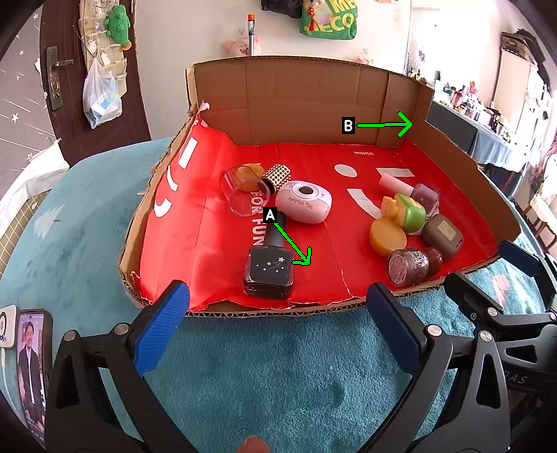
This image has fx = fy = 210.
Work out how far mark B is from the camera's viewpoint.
29.9 centimetres or so.

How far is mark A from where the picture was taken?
Mark A sits about 17.1 centimetres away.

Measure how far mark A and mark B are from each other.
~32.2 centimetres

